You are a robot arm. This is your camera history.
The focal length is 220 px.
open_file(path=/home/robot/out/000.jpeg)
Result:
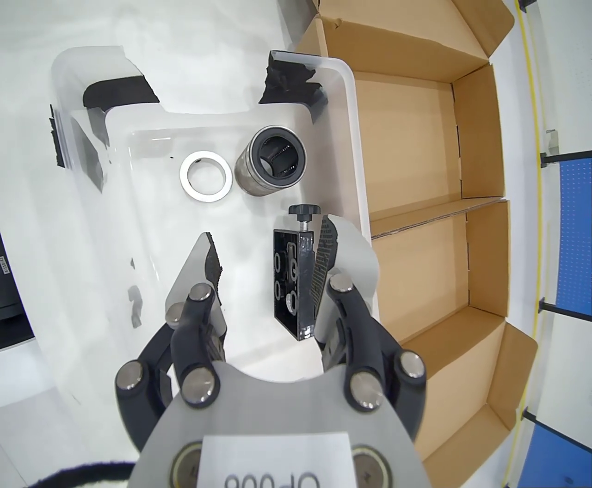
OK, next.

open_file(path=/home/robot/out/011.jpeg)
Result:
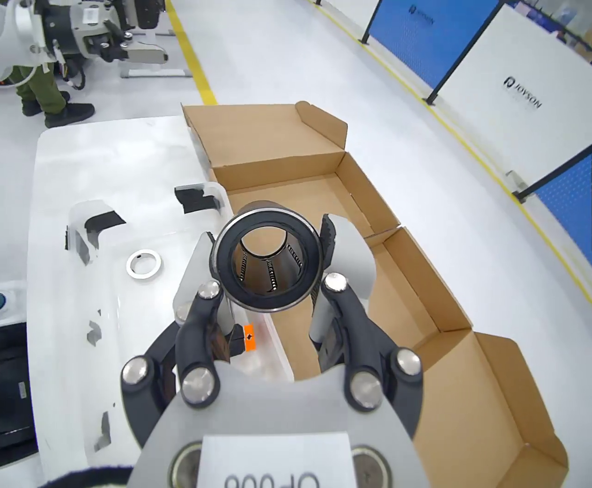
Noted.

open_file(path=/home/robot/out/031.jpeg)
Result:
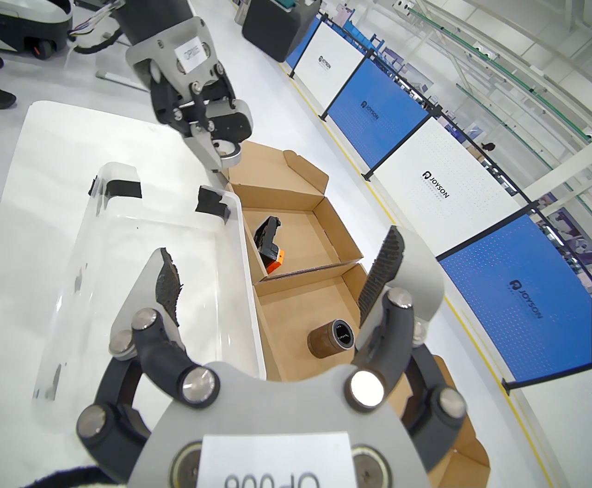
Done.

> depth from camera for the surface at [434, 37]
145.1in
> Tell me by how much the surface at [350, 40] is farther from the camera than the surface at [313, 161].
33.0in
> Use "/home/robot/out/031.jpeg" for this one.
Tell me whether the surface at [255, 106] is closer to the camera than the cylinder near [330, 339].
no
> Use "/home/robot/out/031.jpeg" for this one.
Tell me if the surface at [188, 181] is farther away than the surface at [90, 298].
yes
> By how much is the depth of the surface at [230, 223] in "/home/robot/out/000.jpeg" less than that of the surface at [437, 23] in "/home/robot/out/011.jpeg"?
74.4in
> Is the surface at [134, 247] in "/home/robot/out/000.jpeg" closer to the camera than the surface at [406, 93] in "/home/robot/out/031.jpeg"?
yes
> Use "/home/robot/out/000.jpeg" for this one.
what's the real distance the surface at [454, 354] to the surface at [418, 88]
16.2in
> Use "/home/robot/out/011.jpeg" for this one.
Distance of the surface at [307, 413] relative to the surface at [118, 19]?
19.3in
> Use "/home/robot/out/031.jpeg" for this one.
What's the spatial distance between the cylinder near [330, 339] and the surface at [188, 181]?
16.7in
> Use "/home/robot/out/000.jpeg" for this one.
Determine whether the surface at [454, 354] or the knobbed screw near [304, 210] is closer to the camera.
the knobbed screw near [304, 210]
